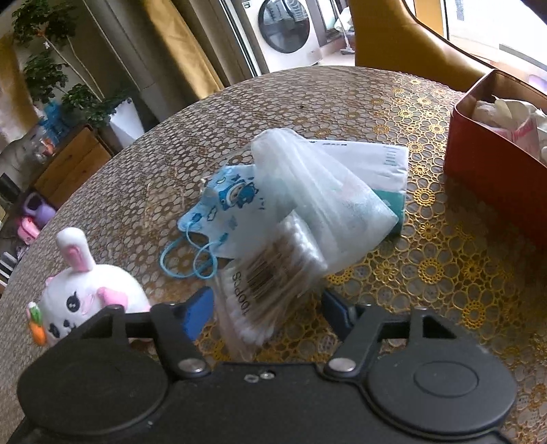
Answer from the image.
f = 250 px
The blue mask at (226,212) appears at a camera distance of 230 millimetres.
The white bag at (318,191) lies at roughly 164 millimetres from the camera.
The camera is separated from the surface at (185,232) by 239 millimetres.
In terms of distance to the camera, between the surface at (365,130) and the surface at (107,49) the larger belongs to the surface at (107,49).
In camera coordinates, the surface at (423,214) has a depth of 177 millimetres.
